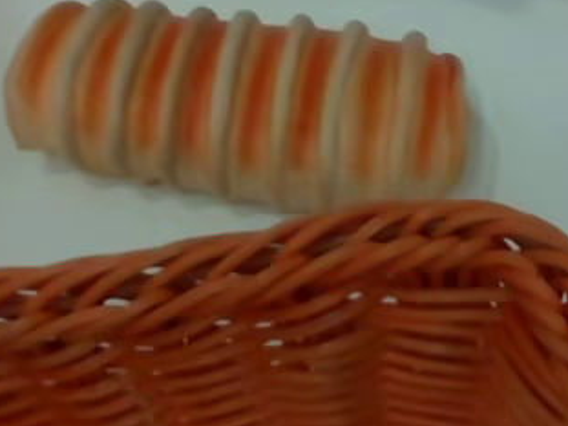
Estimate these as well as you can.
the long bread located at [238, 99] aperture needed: 2.2 in.
